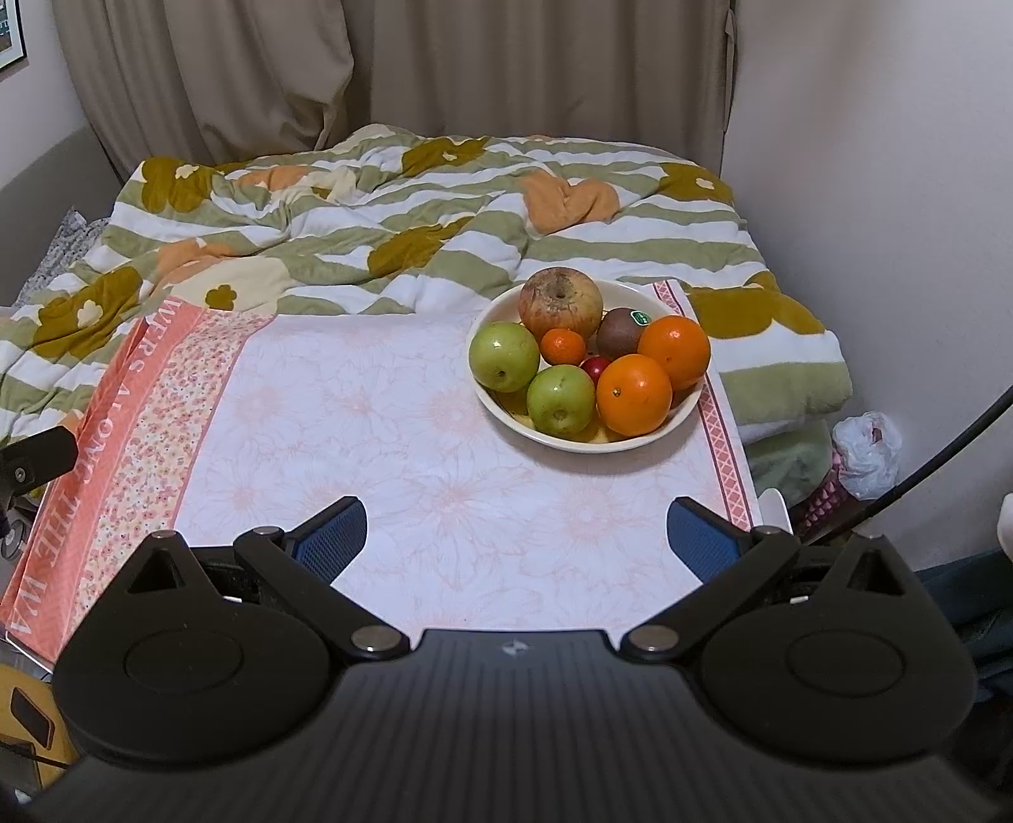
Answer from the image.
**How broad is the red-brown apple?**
7 centimeters

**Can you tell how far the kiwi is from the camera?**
40 centimeters

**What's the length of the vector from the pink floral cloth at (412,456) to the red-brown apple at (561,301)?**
18 centimeters

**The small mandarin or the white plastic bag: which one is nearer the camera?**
the small mandarin

